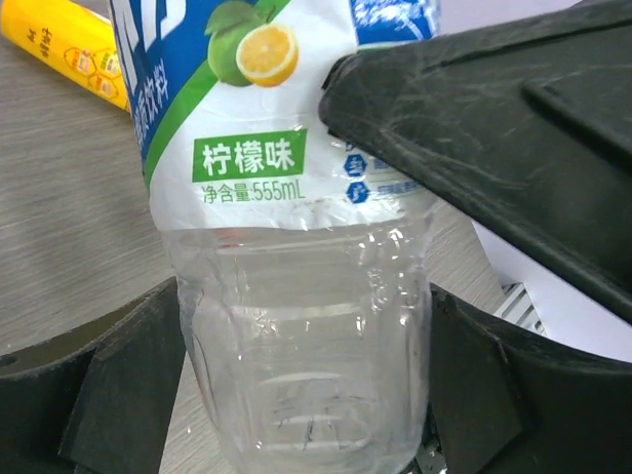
* **which farther the spot at column 153, row 92 vs the spot at column 36, row 203:** spot at column 36, row 203
* **which farther the spot at column 457, row 285 vs the spot at column 11, row 276:** spot at column 457, row 285
* **which farther the spot at column 28, row 315 vs the spot at column 516, row 334:** spot at column 28, row 315
* **the spot at column 516, row 334 to the spot at column 457, row 285 straight line (centimeters):** 51.3
* **camera range to the spot at column 585, row 229 (centimeters):** 7.4
